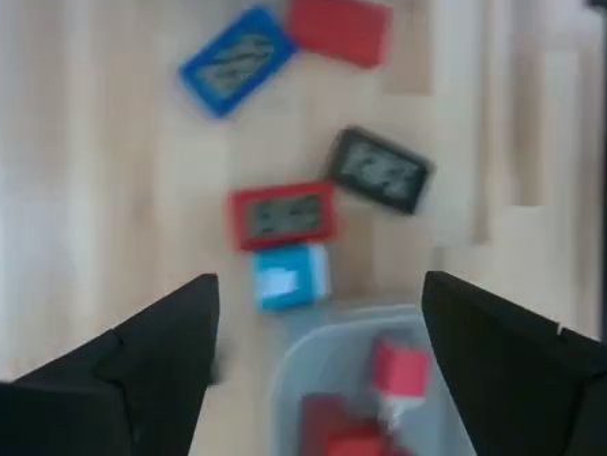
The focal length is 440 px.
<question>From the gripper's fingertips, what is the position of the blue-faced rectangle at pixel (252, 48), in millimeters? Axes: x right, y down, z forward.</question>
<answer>[-30, -116, 145]</answer>
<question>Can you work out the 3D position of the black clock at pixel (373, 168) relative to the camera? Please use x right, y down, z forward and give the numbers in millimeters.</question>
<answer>[54, -30, 276]</answer>
